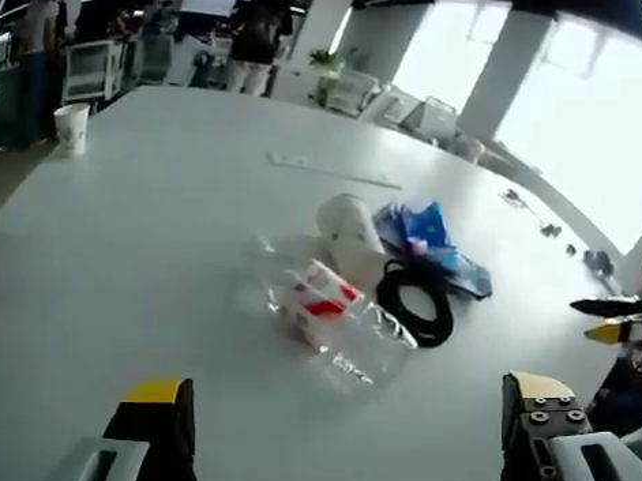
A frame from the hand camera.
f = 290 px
In this image, which is closer: the point at (409, 237) or the point at (563, 259)?
the point at (409, 237)
How far does the point at (344, 176) lie from the point of view of this shot? (in centimetres)
57.3 centimetres
Give an estimate of the distance between the point at (564, 315) and the point at (521, 128). (in centimetres)
242.4 centimetres
How far away does the point at (250, 214) sit from the point where this was shot? (in centimetres)
37.0 centimetres
What depth would a depth sensor at the camera report for the point at (521, 128)? (in centimetres)
206.9 centimetres
I'd like to know which is nearer the camera: the point at (564, 315) or the point at (371, 262).
the point at (371, 262)
Between the point at (250, 214) and the point at (409, 237), what's the distance? (in centimetres)
22.1 centimetres
How much is the distance from the point at (371, 262) to the point at (344, 176)? (in centimetres)
30.7 centimetres
